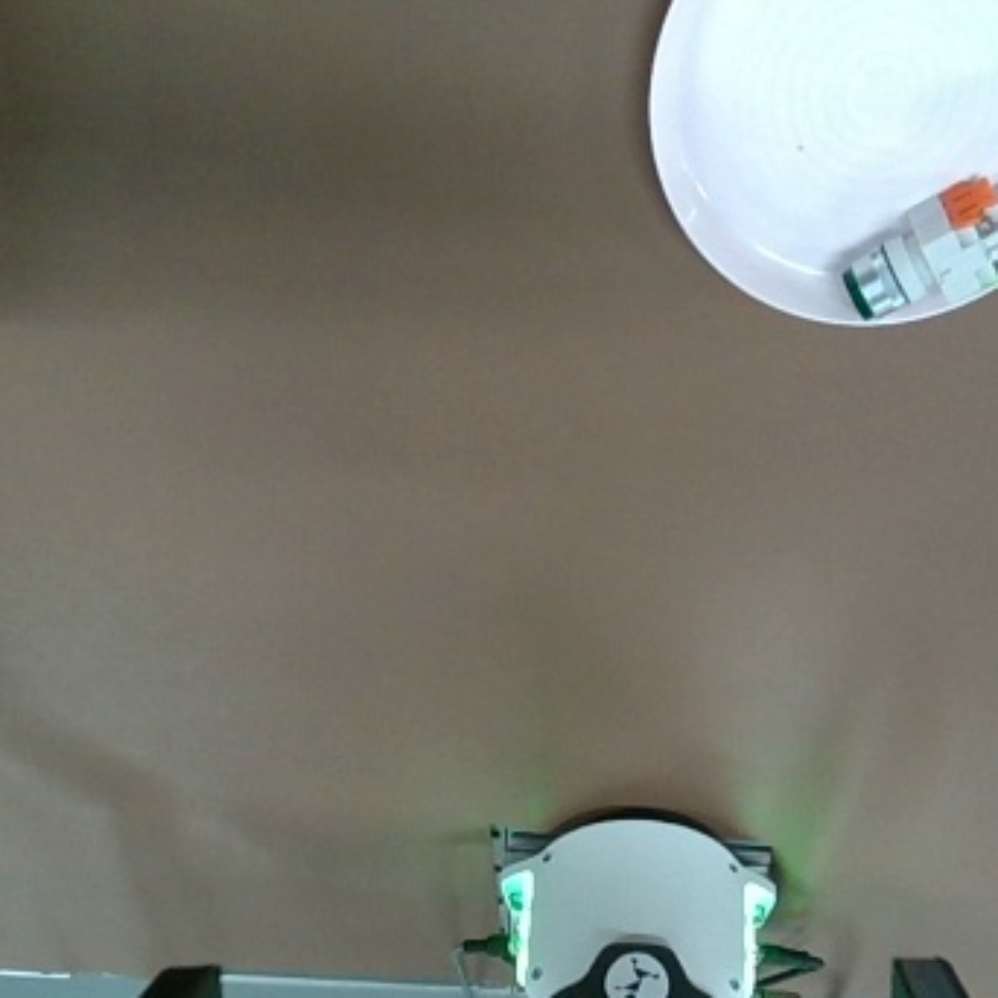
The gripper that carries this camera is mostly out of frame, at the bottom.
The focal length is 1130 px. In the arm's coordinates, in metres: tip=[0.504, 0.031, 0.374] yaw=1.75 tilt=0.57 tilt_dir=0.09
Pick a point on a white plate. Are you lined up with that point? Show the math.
White plate: at (891, 33)
Spot straight below the gripper: (649, 137)
Offset right in the image ≈ 0.092 m
Offset up in the image ≈ 0.036 m
Image right, in the arm's axes = (cos(yaw), sin(yaw)) = (cos(1.75), sin(1.75)) = (-0.178, 0.984)
Image up, in the arm's axes = (-sin(yaw), cos(yaw)) = (-0.984, -0.178)
Move = offset right × image right + offset up × image up = 0.092 × (-0.178, 0.984) + 0.036 × (-0.984, -0.178) = (-0.052, 0.084) m
Target = tip + move = (0.504, 0.031) + (-0.052, 0.084) = (0.452, 0.115) m
Distance to move = √((-0.052)² + 0.084²) = 0.099 m
Lined up (within 0.02 m)? 0.099 ≥ 0.02, so no
